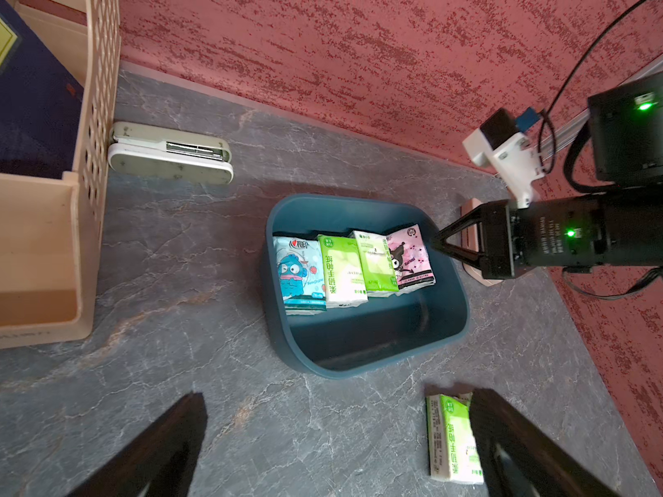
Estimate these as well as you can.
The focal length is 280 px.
Input: will need to grip the stapler at (170,156), how wide is it
Output: 0.046 metres
Input: How far into the scene is the stapler at (170,156), counting from the camera?
Output: 0.263 metres
Input: How far is the storage box at (374,348) from where the picture was taken?
Output: 0.319 metres
